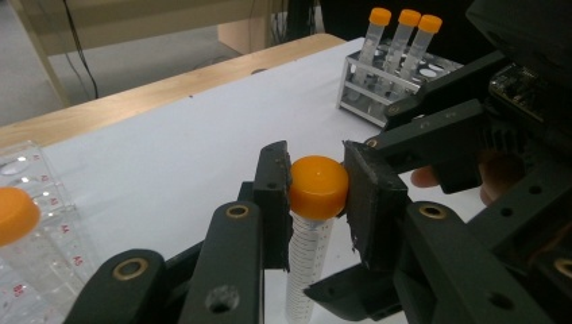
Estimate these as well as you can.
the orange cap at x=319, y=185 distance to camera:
0.094 meters.
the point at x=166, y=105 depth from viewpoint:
0.373 meters.
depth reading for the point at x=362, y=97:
0.376 meters.
